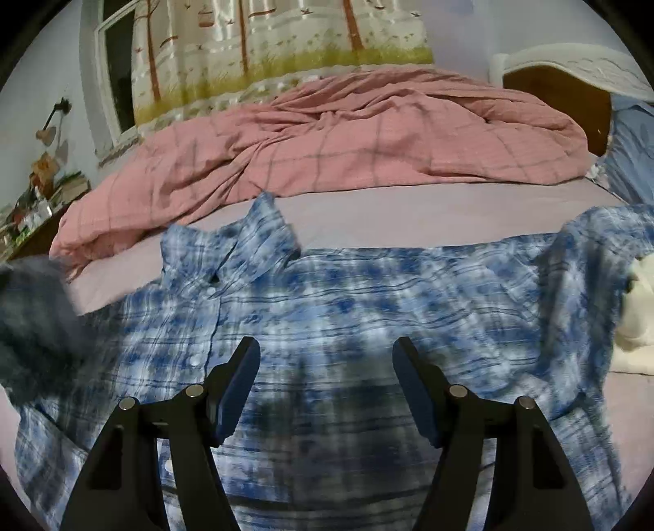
Operator: Range to the blue plaid shirt at 368,293?
Robot: approximately 23.4 cm
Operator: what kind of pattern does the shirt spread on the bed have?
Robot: plaid
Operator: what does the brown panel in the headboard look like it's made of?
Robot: it looks like it's made of wood.
Operator: From the camera, how far is the crumpled pink checked quilt at 327,134?
Robot: approximately 45.4 cm
Operator: Distance of pixel 278,487 from the lens?
Robot: approximately 10.8 cm
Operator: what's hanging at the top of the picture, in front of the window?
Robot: a curtain
